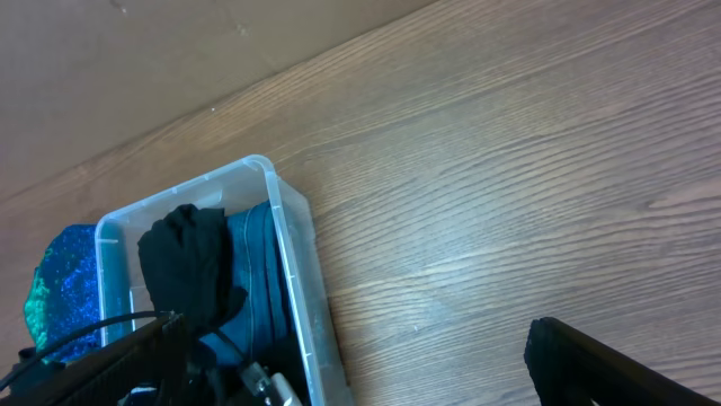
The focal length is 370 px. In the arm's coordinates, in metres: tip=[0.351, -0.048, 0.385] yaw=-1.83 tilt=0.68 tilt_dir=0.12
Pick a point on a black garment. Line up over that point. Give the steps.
Black garment: pixel (184, 247)
Spot straight below the gripper: (447, 288)
Gap right in the picture: about -0.316 m
Gap up in the picture: about 0.048 m
Picture right, in the arm's axes = (cos(yaw), sin(yaw)) = (cos(-1.83), sin(-1.83)) = (-0.256, -0.967)
Picture up, in the arm's axes = (-sin(yaw), cos(yaw)) = (0.967, -0.256)
Move = gap right * picture right + gap up * picture up = -0.316 * (-0.256, -0.967) + 0.048 * (0.967, -0.256) = (0.127, 0.293) m
New position = tip + move = (0.351, -0.048) + (0.127, 0.293) = (0.478, 0.245) m
Distance to move = sqrt(0.127^2 + 0.293^2) = 0.319 m
Already lined up (within 0.02 m)? 0.319 >= 0.02, so no
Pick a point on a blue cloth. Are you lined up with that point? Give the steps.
Blue cloth: pixel (261, 325)
Spot straight below the gripper: (447, 288)
Gap right in the picture: about -0.223 m
Gap up in the picture: about -0.047 m
Picture right, in the arm's axes = (cos(yaw), sin(yaw)) = (cos(-1.83), sin(-1.83)) = (-0.256, -0.967)
Picture up, in the arm's axes = (-sin(yaw), cos(yaw)) = (0.967, -0.256)
Move = gap right * picture right + gap up * picture up = -0.223 * (-0.256, -0.967) + (-0.047) * (0.967, -0.256) = (0.012, 0.228) m
New position = tip + move = (0.351, -0.048) + (0.012, 0.228) = (0.363, 0.180) m
Distance to move = sqrt(0.012^2 + 0.228^2) = 0.228 m
Lined up (within 0.02 m)? 0.228 >= 0.02, so no
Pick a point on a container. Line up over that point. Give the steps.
Container: pixel (243, 184)
Spot straight below the gripper: (447, 288)
Gap right in the picture: about -0.244 m
Gap up in the picture: about 0.130 m
Picture right, in the arm's axes = (cos(yaw), sin(yaw)) = (cos(-1.83), sin(-1.83)) = (-0.256, -0.967)
Picture up, in the arm's axes = (-sin(yaw), cos(yaw)) = (0.967, -0.256)
Move = gap right * picture right + gap up * picture up = -0.244 * (-0.256, -0.967) + 0.130 * (0.967, -0.256) = (0.188, 0.203) m
New position = tip + move = (0.351, -0.048) + (0.188, 0.203) = (0.539, 0.155) m
Distance to move = sqrt(0.188^2 + 0.203^2) = 0.277 m
Already lined up (within 0.02 m)? 0.277 >= 0.02, so no
